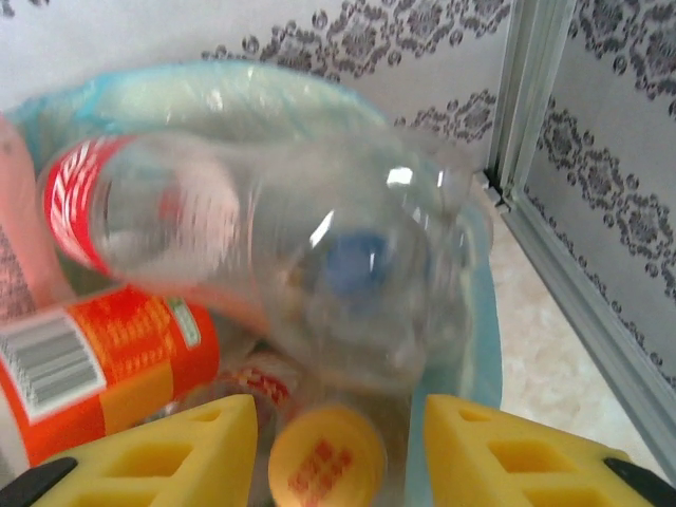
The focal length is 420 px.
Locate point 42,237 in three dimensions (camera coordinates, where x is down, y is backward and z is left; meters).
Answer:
(-0.009, -0.179, 0.129)

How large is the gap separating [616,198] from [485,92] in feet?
0.555

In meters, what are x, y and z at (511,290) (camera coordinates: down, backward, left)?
(0.034, -0.430, -0.180)

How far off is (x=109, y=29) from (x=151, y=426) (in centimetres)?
32.6

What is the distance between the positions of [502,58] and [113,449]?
462 millimetres

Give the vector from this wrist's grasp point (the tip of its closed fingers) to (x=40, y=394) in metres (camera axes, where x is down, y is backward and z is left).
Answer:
(0.009, -0.041, 0.098)

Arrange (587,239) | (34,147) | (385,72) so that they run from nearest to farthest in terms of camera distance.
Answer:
(34,147) → (385,72) → (587,239)

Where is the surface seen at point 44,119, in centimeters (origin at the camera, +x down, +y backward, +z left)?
(-6.3, -18.9, 13.5)

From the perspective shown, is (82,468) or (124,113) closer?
(82,468)

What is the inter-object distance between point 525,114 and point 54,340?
0.463 meters

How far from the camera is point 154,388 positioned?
0.162m

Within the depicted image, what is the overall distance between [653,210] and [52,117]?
0.423 meters

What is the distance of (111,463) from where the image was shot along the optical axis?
0.207 feet

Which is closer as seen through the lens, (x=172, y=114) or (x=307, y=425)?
(x=307, y=425)

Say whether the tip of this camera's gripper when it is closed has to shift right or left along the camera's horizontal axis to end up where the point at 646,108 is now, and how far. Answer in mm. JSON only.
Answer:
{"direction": "right", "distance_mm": 235}

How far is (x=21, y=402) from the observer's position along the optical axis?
0.130m

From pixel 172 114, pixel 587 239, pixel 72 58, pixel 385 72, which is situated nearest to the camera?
pixel 172 114

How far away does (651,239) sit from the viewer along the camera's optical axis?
0.355m

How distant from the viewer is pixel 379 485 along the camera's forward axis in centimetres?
11.4

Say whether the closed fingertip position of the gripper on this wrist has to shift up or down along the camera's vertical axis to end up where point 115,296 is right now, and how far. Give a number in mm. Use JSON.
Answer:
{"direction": "up", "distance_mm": 20}

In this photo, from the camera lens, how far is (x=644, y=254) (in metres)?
0.368

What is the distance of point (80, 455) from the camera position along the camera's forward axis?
0.065 metres

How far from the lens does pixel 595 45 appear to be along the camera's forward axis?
0.339 m

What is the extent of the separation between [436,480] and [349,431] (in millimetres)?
34

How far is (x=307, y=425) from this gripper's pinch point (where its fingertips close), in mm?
26

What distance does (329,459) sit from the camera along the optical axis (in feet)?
0.363

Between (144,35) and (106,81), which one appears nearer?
(106,81)
